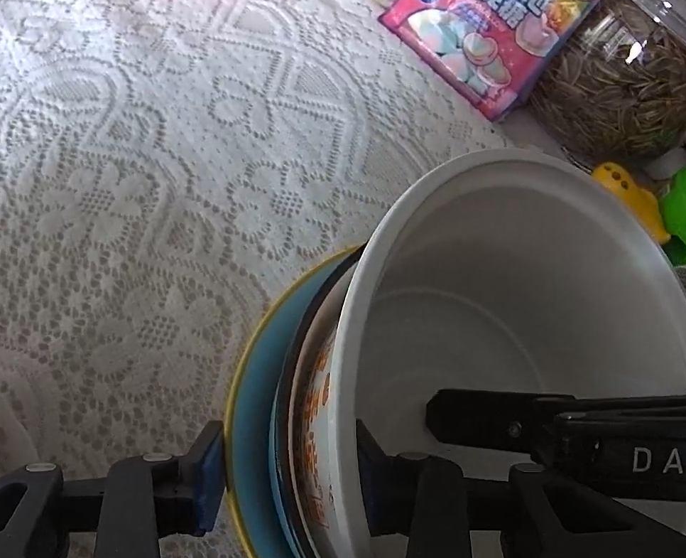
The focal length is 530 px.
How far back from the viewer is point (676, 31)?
0.880 ft

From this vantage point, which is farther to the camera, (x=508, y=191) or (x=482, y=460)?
(x=482, y=460)

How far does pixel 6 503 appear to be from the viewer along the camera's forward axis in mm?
73

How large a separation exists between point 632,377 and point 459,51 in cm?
27.5

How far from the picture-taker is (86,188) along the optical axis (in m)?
0.240

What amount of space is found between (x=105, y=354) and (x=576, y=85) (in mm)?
328

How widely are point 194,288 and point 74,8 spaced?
0.770 feet

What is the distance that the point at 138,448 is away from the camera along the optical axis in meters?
0.193

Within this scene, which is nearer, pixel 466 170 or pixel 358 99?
pixel 466 170

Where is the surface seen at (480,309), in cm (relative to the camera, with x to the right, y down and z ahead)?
(4.9, 1.0, 18.3)

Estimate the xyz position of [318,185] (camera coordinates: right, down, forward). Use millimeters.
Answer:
(-13, -50, 281)

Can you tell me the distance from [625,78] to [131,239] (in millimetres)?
314

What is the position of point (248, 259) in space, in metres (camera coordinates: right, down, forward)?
(-0.044, -0.010, 0.248)

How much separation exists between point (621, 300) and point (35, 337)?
228 millimetres

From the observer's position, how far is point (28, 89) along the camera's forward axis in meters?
0.258

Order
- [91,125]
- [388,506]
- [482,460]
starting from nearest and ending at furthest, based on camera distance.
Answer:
[388,506], [482,460], [91,125]

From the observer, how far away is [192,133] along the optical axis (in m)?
0.273

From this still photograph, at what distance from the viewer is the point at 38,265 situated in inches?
8.43

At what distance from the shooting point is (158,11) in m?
0.320

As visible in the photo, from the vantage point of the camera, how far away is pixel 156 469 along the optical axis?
92 mm

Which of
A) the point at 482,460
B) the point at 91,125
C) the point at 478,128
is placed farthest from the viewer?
the point at 478,128

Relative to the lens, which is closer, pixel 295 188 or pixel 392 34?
pixel 295 188

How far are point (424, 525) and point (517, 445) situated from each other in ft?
0.264
